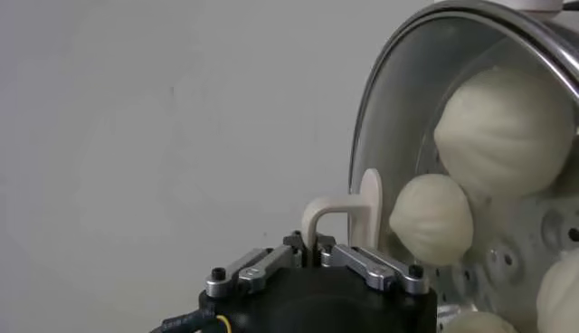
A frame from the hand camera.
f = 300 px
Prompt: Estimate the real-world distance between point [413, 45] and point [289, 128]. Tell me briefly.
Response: That's roughly 27.6 centimetres.

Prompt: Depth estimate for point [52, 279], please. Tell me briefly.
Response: Depth: 50.3 centimetres.

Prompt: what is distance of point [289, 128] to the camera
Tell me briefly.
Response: It's roughly 46.6 centimetres from the lens.

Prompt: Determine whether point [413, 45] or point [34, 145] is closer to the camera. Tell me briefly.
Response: It's point [413, 45].

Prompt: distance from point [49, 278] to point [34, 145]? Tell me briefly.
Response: I get 22.7 centimetres.

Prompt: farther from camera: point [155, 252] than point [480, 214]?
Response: yes

